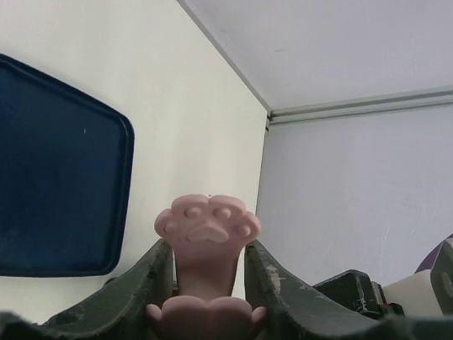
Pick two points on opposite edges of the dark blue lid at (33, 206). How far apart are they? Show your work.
Physical size ≈ 18.9 cm
Opposite edges: (21, 275), (57, 80)
Size in the image = √((57 - 21)² + (275 - 80)²) = 198 px
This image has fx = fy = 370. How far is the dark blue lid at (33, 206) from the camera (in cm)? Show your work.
Distance = focal length × physical size / size in the image = 370 × 18.9 / 198 = 35.3 cm
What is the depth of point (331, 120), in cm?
81.5
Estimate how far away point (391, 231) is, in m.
0.692
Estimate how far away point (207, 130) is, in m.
0.598
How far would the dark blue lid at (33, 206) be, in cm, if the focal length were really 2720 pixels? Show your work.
Distance = focal length × physical size / size in the image = 2720 × 18.9 / 198 = 259.6 cm
